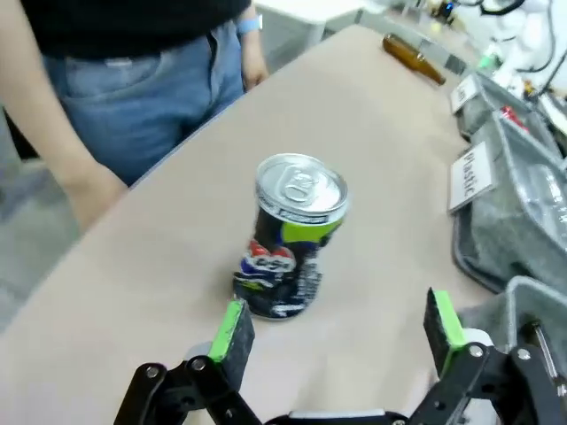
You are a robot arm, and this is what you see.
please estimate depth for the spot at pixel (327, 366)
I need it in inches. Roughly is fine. 9
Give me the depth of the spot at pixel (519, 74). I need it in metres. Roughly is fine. 1.32
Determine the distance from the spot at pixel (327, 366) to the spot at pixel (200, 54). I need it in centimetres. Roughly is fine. 42
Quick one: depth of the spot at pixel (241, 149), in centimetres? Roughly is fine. 37
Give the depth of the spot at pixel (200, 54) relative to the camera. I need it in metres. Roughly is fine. 0.40
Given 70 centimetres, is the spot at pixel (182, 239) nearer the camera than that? Yes
